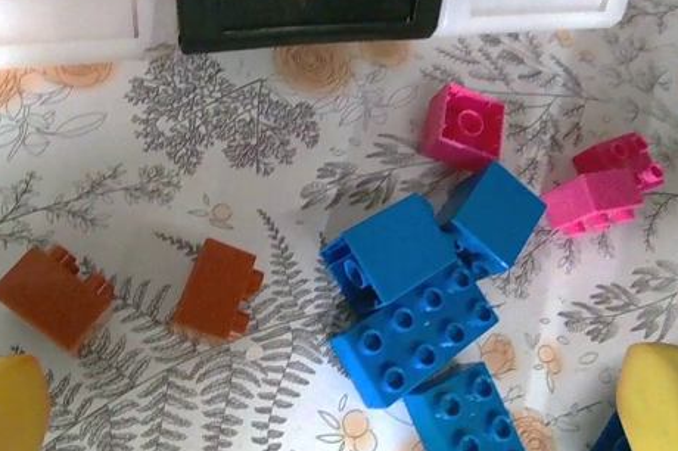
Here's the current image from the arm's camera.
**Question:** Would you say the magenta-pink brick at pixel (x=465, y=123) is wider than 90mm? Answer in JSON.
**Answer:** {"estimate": false}

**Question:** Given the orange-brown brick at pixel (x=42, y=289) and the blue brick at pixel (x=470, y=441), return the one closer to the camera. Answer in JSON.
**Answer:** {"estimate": "orange-brown brick"}

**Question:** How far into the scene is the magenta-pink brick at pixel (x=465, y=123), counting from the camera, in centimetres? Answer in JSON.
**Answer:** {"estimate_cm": 27.3}

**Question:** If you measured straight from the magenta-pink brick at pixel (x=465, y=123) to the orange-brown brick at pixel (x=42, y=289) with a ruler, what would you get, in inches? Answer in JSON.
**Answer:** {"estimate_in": 7.6}

